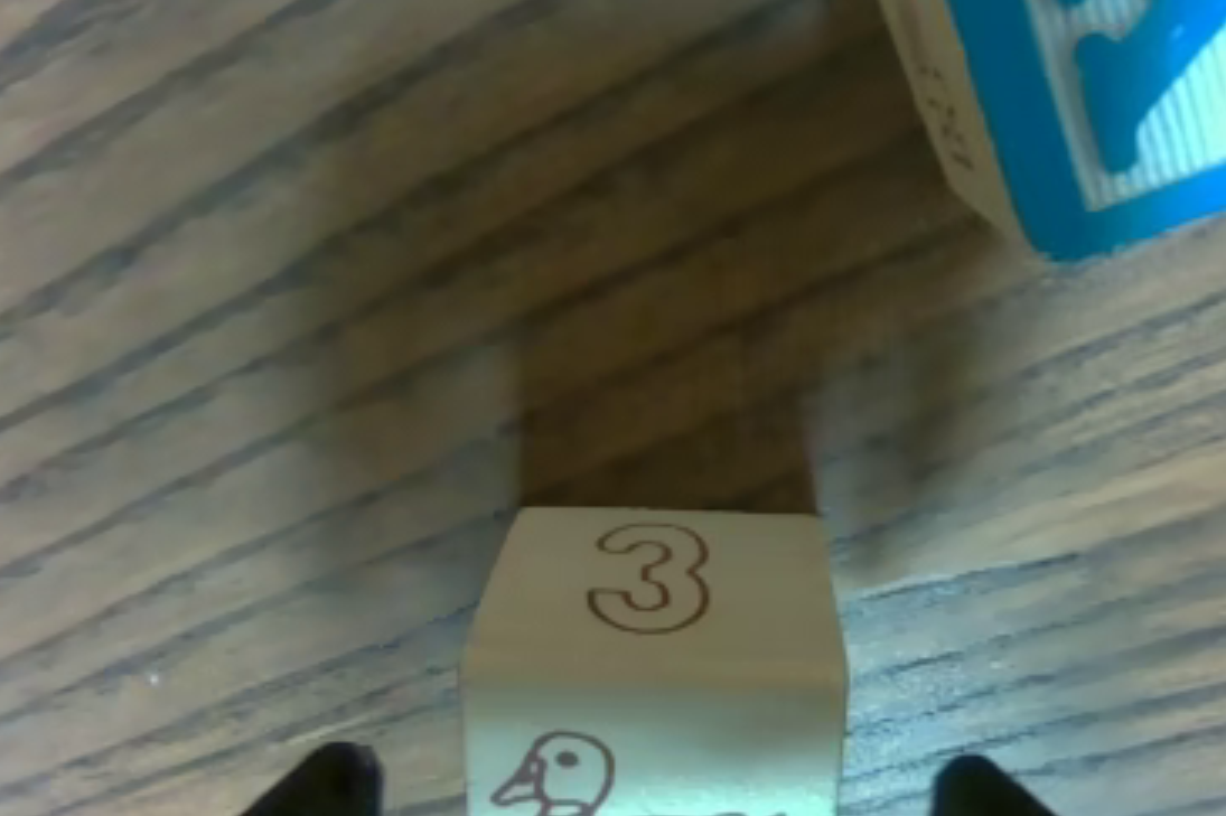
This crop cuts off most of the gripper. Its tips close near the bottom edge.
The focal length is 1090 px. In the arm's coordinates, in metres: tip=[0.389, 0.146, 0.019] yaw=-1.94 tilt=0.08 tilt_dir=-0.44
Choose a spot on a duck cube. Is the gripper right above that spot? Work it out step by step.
Duck cube: at (653, 733)
Going straight down, the gripper lands at: (683, 808)
Error right in the image ≈ -0.002 m
Error up in the image ≈ 0.012 m
Image right, in the arm's axes = (cos(yaw), sin(yaw)) = (cos(-1.94), sin(-1.94)) = (-0.361, -0.933)
Image up, in the arm's axes = (-sin(yaw), cos(yaw)) = (0.933, -0.361)
Move = error right × image right + error up × image up = -0.002 × (-0.361, -0.933) + 0.012 × (0.933, -0.361) = (0.012, -0.002) m
Target = tip + move = (0.389, 0.146) + (0.012, -0.002) = (0.401, 0.144) m
Length of the move = √(0.012² + (-0.002)²) = 0.012 m
Lined up (within 0.02 m)? 0.012 < 0.02, so yes
